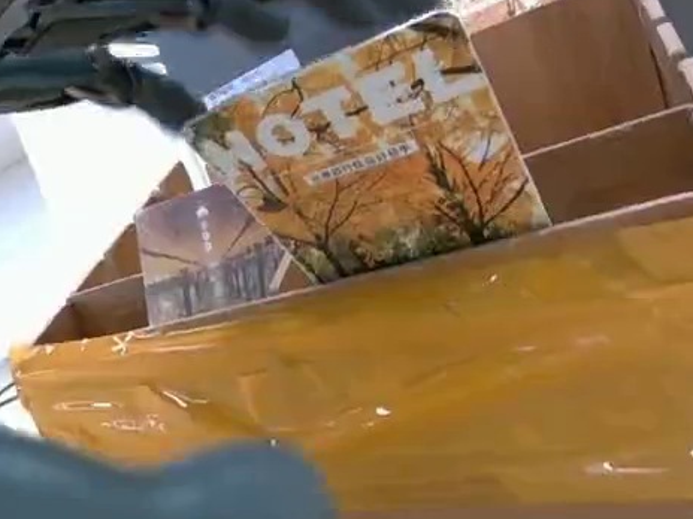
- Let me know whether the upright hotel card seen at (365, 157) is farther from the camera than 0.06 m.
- yes
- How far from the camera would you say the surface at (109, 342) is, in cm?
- 17.5 cm
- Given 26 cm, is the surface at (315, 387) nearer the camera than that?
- yes
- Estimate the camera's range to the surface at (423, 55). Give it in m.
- 0.109 m
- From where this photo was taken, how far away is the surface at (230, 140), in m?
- 0.126 m
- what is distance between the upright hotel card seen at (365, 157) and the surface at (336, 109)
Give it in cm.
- 1.2 cm
